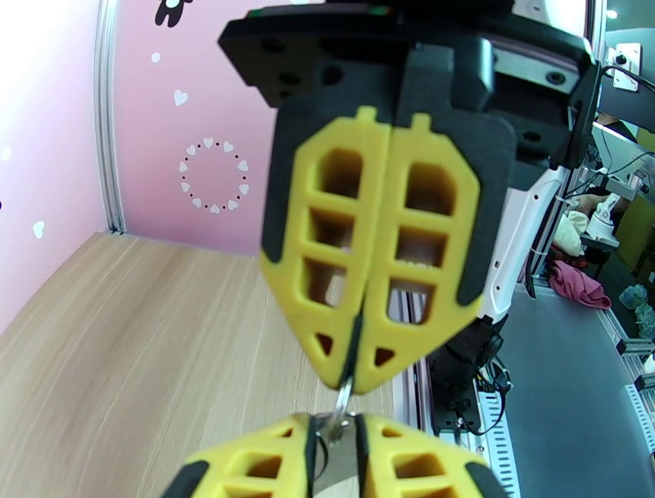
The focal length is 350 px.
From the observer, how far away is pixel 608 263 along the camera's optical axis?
257.1cm

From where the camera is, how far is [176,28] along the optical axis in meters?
0.515

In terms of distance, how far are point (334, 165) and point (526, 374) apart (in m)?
0.563

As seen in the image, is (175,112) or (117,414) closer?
(117,414)

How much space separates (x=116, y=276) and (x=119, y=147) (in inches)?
12.77

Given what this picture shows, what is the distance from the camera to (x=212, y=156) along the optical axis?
25.89 inches

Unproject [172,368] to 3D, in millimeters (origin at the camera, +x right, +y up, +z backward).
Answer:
(-229, -157, -423)

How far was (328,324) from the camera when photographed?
78 mm

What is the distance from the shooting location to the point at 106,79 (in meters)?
0.557

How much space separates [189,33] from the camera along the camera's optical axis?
0.522m

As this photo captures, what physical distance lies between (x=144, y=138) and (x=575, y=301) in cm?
108.2

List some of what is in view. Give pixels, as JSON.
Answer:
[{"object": "thin dark oval metal keyring", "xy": [343, 403]}]

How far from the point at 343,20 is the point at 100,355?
0.536 meters

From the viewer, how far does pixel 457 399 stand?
1.374 ft

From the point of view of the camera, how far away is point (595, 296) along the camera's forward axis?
25.58 inches

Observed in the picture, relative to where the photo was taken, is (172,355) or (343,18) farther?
(172,355)

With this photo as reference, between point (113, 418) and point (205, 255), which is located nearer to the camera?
point (113, 418)

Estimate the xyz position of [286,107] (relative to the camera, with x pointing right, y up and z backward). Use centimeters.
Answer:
(-1.1, 3.4, -7.3)
